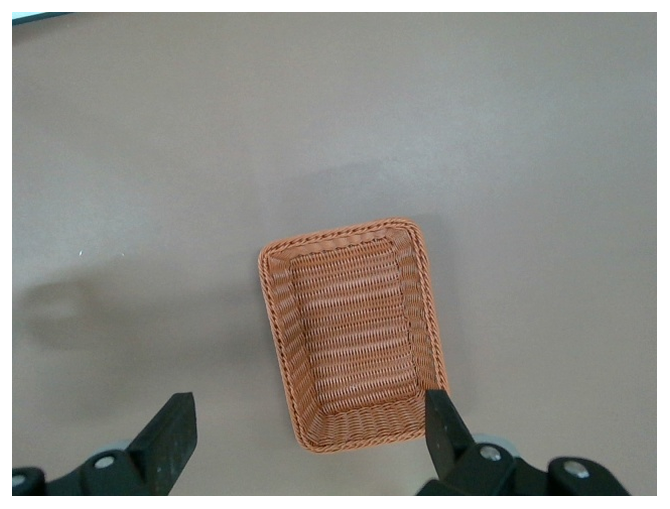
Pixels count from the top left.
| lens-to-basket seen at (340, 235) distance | 57.5 centimeters |
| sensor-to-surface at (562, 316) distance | 62.2 centimeters |
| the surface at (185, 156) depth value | 61.2 centimeters |
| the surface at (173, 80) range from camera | 59.8 centimeters |
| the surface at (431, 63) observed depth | 58.0 centimeters |
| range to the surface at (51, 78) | 60.5 centimeters |
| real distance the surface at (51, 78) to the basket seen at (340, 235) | 51.5 centimeters |
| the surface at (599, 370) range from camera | 63.1 centimeters |
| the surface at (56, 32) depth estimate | 59.6 centimeters |
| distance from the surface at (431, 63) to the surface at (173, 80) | 39.5 centimeters |
